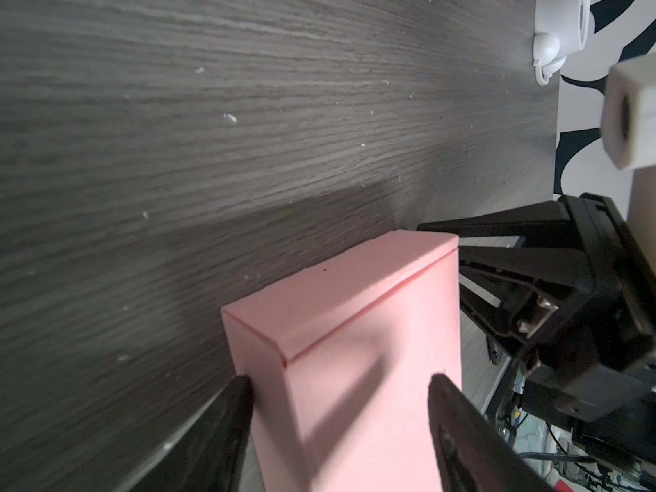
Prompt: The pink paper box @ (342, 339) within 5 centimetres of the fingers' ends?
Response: Yep.

